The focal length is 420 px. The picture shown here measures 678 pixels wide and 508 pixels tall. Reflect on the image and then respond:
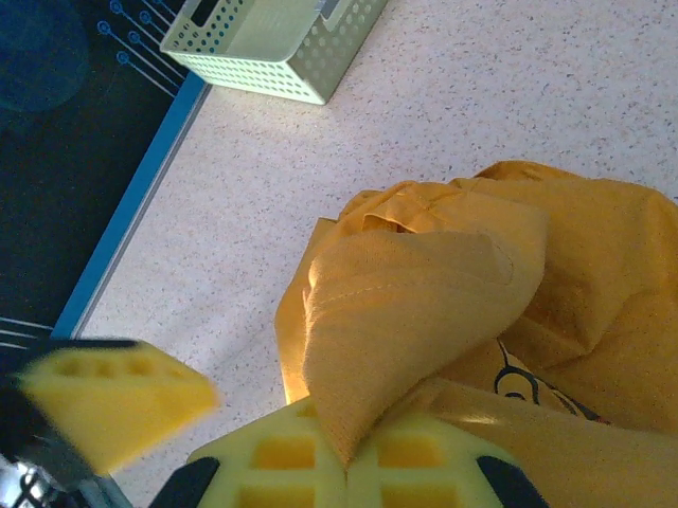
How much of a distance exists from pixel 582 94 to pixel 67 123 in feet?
2.15

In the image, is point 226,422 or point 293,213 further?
point 293,213

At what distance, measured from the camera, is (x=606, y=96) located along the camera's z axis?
321mm

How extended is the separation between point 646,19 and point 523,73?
92mm

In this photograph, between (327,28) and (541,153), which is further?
(327,28)

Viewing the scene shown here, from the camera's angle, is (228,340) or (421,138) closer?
(421,138)

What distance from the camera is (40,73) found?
56.1 cm

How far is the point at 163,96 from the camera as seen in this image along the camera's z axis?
0.69 meters

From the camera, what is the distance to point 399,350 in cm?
8.6

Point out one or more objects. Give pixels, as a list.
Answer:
- inside-out t-shirt [424,296]

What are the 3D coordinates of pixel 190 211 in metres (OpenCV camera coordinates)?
(-0.200, -0.063, 0.552)

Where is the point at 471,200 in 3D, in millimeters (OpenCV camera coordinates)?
(79, -35, 250)

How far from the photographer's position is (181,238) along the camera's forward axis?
1.775 ft

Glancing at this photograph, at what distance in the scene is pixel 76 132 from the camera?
61.1cm

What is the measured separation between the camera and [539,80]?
1.163ft

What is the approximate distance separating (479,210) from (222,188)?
0.38 m

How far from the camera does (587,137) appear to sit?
0.32 m

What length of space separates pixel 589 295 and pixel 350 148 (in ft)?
0.91
